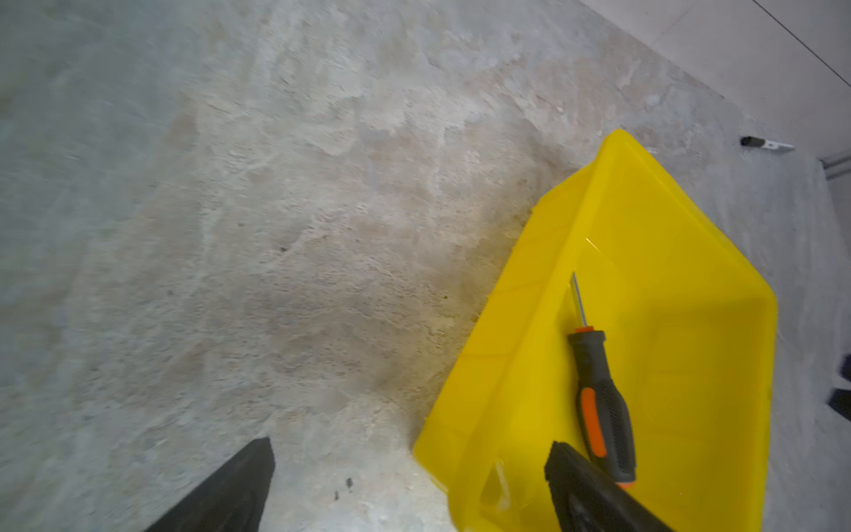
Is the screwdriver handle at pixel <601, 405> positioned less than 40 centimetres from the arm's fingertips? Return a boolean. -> True
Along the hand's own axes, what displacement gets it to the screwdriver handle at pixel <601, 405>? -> 12.9 centimetres right; 8.0 centimetres down; 8.2 centimetres forward
